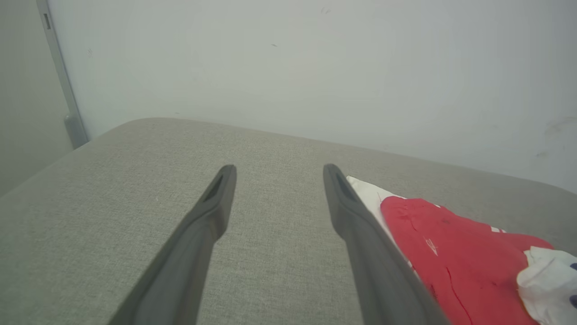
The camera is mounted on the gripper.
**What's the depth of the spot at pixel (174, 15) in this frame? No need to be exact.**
about 535 millimeters

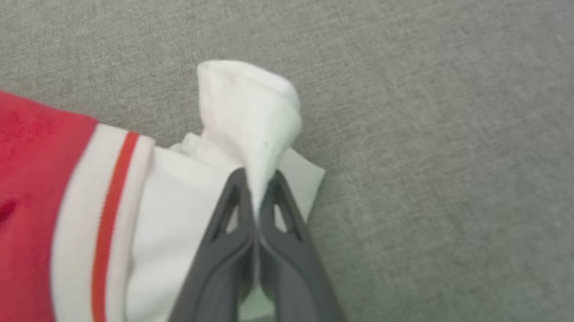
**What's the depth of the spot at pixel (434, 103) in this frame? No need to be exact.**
about 152 millimeters

